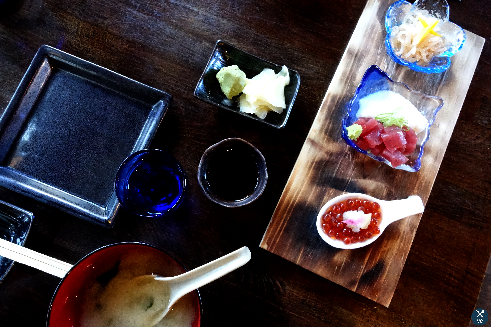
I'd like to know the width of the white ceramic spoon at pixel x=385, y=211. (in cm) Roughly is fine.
It measures about 5 centimetres.

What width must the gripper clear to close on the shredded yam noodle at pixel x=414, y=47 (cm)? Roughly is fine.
Roughly 6 centimetres.

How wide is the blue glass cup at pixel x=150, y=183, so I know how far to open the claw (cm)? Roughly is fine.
Just about 8 centimetres.

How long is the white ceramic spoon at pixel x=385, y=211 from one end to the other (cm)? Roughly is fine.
About 12 centimetres.

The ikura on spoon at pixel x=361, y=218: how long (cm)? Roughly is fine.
close to 12 centimetres

